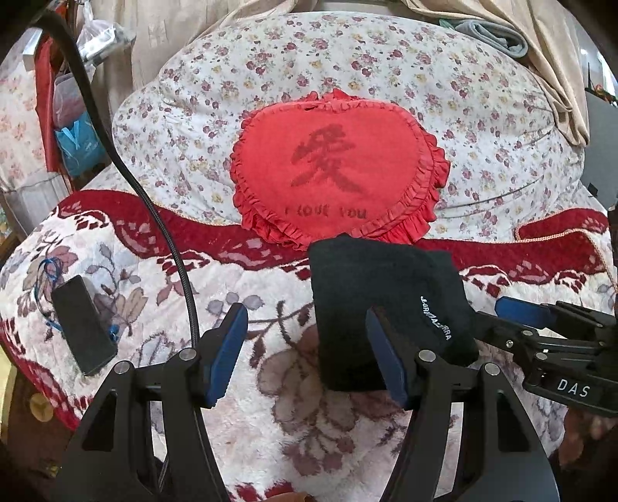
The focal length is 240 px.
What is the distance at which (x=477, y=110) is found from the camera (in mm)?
408

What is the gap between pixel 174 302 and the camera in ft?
0.999

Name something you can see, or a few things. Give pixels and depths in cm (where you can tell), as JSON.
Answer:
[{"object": "folded black pants", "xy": [390, 305], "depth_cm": 23.7}, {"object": "red heart pillow", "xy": [340, 170], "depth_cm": 37.1}, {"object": "black phone", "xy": [83, 326]}, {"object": "floral blanket", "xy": [294, 417], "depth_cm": 19.0}]

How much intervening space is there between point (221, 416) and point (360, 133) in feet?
1.490

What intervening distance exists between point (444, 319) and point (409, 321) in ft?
0.138

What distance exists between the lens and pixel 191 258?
0.390 meters

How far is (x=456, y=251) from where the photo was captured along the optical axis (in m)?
0.371

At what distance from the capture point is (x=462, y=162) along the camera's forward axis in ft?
1.455

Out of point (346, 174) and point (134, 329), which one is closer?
point (134, 329)

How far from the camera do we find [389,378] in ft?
0.257

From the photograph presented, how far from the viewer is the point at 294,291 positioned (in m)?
0.313

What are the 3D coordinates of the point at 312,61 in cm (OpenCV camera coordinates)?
(1.5, -44.6, 42.3)

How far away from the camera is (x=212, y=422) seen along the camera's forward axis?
7.22 inches

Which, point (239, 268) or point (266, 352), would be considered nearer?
point (266, 352)

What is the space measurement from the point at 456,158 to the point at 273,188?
0.428 meters

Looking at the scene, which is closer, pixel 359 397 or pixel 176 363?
pixel 176 363

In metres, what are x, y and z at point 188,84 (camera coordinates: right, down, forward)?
(-0.320, -0.458, 0.467)

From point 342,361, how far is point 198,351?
0.146 meters
